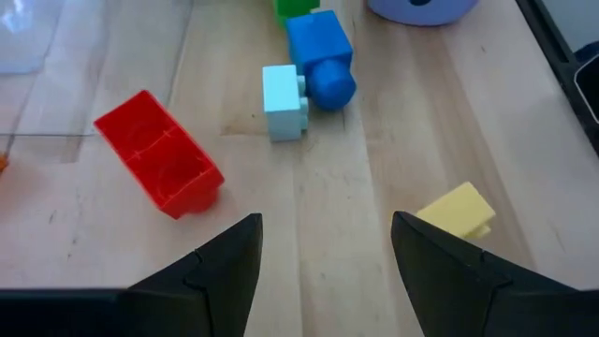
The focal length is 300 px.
Euclidean distance to the red brick at (160, 167) from fingertips (cm) = 9.5
the yellow brick at (456, 212) approach depth from fingertips (cm) = 2.5
the pale blue brick at (283, 101) lateral position vs fingertips (cm) = left by 2.1
